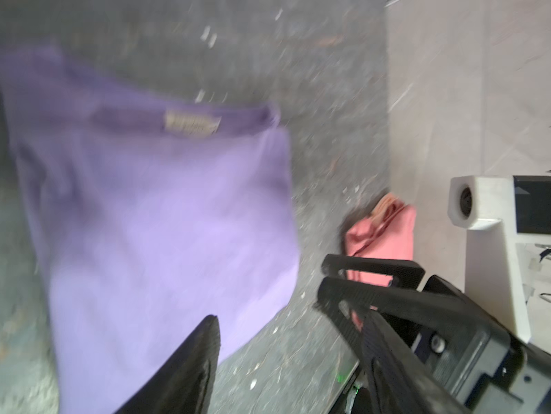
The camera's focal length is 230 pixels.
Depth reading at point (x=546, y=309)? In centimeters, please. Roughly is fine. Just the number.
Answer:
44
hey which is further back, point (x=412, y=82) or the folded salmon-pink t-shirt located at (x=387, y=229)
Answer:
point (x=412, y=82)
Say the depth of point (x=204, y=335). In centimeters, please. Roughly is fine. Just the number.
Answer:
8
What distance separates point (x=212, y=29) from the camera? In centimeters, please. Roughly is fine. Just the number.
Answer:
21
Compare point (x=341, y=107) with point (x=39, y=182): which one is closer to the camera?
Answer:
point (x=39, y=182)
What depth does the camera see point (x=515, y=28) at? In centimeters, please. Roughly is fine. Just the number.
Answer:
39
